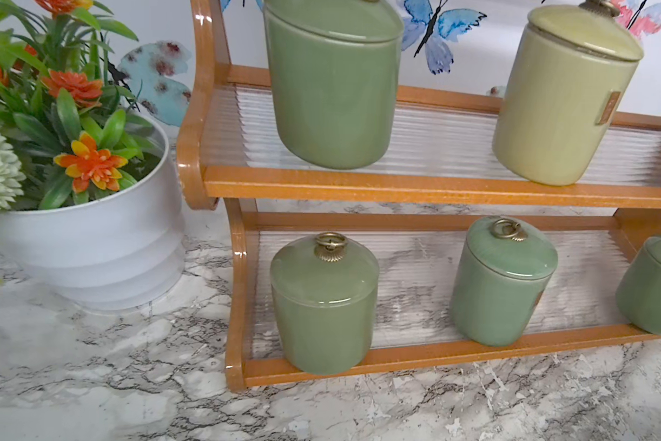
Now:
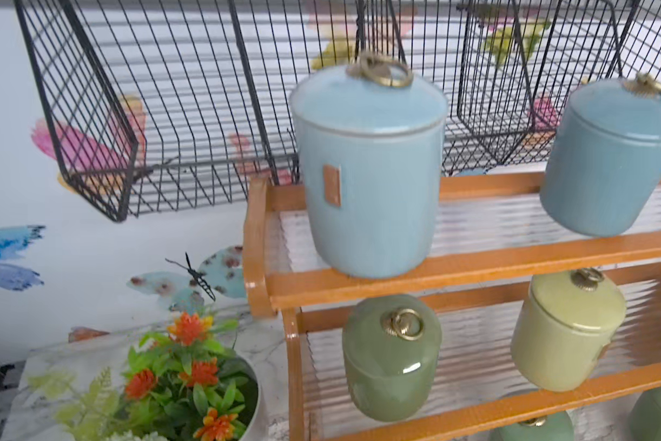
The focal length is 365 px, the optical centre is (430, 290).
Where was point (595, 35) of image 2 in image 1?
out of view
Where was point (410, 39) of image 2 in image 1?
out of view
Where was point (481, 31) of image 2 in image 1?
out of view
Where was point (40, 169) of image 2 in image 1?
out of view
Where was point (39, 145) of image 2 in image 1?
out of view
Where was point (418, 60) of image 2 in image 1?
out of view
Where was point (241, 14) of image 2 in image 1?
out of view
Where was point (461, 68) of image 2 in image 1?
out of view
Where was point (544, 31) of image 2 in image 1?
out of view
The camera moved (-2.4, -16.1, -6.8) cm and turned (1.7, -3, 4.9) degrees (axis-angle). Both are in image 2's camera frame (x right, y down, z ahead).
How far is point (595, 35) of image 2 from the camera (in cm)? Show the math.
Same point in image 1: out of view, so can't triangulate
Depth ~ 48.0 cm
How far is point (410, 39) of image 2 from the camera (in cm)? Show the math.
Same point in image 1: out of view, so can't triangulate
Depth ~ 38.9 cm
